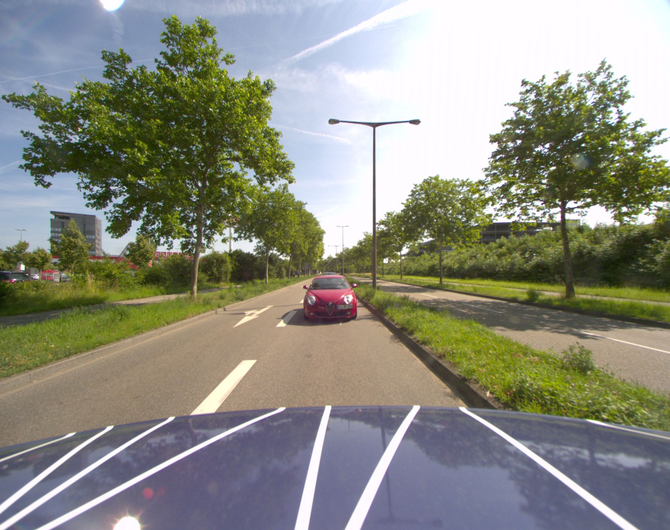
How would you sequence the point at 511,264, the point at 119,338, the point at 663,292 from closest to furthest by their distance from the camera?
the point at 119,338 < the point at 663,292 < the point at 511,264

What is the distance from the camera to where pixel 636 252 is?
2158 centimetres

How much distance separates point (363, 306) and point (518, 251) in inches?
1292

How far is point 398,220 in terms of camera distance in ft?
89.7

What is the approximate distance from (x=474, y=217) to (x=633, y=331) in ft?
66.0

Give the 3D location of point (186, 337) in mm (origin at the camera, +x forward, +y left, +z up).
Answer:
(6925, 4058, -1973)

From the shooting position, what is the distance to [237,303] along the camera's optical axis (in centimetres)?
1311

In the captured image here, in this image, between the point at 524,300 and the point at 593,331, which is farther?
the point at 524,300

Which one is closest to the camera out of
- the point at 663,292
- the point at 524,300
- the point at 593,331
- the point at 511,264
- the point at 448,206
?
the point at 593,331

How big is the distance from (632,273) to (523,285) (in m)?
6.84

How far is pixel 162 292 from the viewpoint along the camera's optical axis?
1900 centimetres

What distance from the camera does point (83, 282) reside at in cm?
1495

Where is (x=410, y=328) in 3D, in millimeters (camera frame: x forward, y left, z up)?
(5756, -1654, -1405)

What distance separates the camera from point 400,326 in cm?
663

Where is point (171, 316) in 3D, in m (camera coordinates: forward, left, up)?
(8.19, 5.28, -1.64)

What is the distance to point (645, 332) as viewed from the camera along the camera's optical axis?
7.57 m

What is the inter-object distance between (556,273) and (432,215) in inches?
520

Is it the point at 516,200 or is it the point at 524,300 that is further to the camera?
the point at 516,200

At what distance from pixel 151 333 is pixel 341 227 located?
146 feet

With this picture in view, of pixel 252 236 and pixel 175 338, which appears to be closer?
pixel 175 338

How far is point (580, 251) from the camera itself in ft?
80.1

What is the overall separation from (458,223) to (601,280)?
11.9 metres

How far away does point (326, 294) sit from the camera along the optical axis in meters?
8.44
